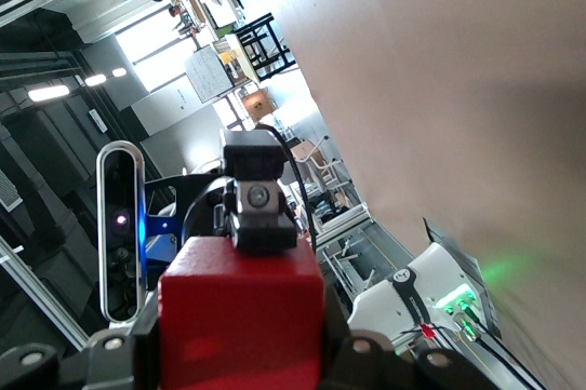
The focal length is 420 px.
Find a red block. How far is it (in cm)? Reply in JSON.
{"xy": [239, 313], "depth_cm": 12.4}
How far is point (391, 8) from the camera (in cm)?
59.0
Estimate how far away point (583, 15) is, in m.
0.316
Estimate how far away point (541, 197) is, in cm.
48.7
